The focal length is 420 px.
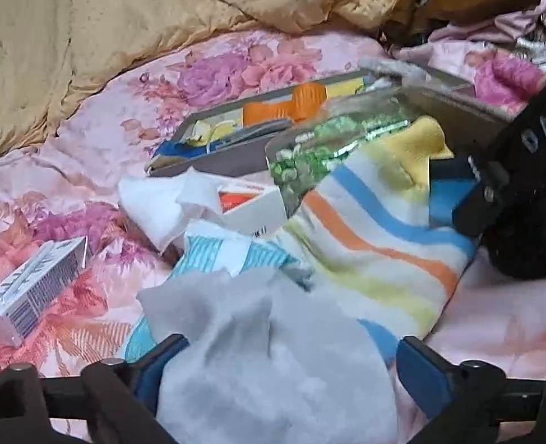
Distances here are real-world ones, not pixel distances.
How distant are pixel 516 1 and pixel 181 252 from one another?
573 millimetres

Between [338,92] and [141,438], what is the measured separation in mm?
621

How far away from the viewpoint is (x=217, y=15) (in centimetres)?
78.0

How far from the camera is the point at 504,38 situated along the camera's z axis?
0.508m

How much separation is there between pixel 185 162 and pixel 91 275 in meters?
0.195

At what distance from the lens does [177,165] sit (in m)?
0.431

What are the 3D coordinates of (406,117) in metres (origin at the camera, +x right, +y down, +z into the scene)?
(0.102, -0.082, 0.306)

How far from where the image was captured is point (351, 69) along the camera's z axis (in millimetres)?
715

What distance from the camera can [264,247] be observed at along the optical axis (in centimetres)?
22.0

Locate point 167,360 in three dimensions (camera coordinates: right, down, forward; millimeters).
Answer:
(-35, 45, 129)

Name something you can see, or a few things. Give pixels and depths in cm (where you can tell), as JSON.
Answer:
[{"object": "crumpled grey cloth", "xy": [272, 361]}, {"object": "slim white carton", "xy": [28, 288], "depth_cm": 25.6}]

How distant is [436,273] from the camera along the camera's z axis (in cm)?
19.3

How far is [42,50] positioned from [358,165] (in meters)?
0.988

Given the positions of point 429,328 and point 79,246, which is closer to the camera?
point 429,328

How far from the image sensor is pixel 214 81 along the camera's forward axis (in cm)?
71.7

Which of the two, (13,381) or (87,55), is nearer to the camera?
(13,381)

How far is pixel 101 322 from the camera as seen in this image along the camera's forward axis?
20.7cm

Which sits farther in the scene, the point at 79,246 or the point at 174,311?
the point at 79,246
